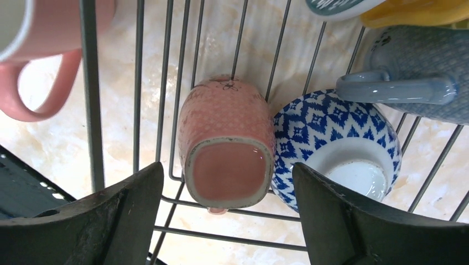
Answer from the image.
Which is farther from the gripper's fingertips, the blue-white bowl at [336, 135] or the pink ceramic mug at [40, 22]? Answer: The pink ceramic mug
After a forward step of 0.6 inches, would the gripper's fingertips sit short of the grey-blue mug at [412, 78]? True or false? Answer: True
Spatially speaking, is the grey-blue mug at [412, 78] on the right-hand side of the gripper? True or false? Answer: True
To reach the grey-blue mug at [412, 78], which vertical direction in the picture must the pink ceramic mug at [40, 22] travel? Answer: Down
